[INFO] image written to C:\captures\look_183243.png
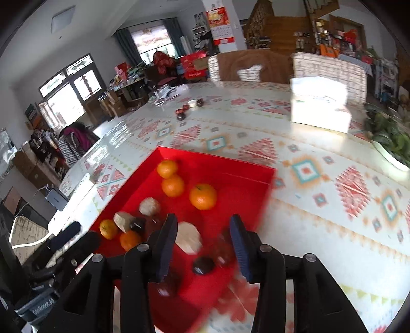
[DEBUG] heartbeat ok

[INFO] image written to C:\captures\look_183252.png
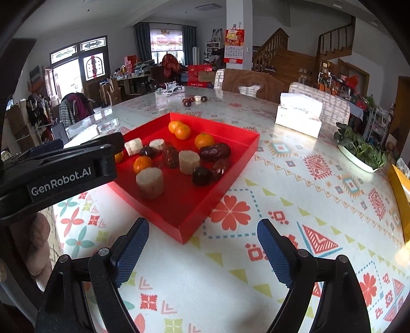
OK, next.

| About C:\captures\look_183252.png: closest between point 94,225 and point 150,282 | point 150,282 |
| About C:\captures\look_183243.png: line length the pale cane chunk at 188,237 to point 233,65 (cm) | 90 |
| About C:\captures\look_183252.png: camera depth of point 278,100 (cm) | 79 |
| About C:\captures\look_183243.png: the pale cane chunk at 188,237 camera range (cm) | 17 |
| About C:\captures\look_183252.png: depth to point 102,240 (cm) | 15 |
